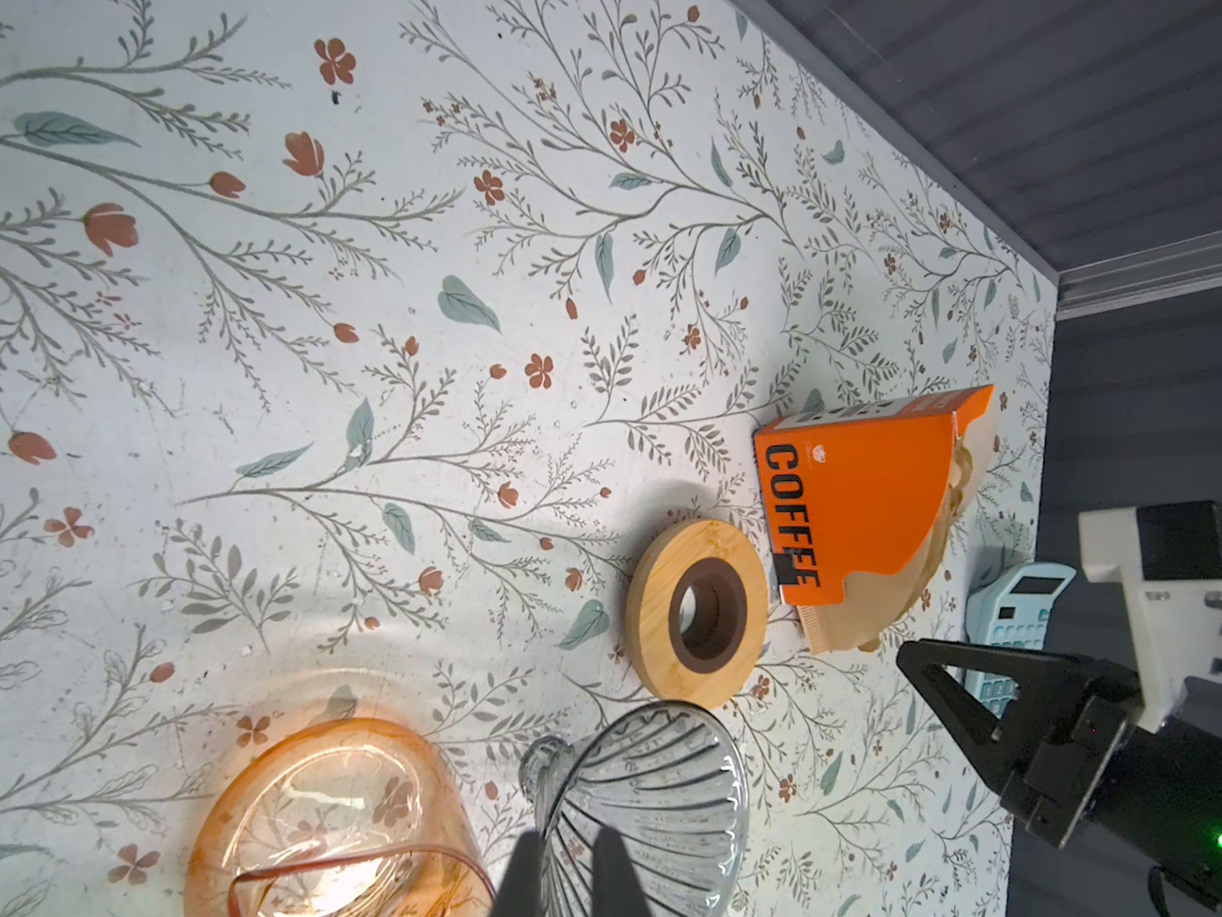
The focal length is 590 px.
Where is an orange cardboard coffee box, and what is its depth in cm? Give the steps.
Position in the image: (867, 473)
Edge pixels: (872, 403), (904, 612)
Apparent span = √((904 − 872)² + (612 − 403)²) = 211 px
Real span ≈ 11.1 cm
Depth = focal length × real span / apparent span = 590 × 11.1 / 211 = 31.0 cm
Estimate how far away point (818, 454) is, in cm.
34.5
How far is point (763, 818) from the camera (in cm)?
39.9
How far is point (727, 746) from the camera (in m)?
0.257
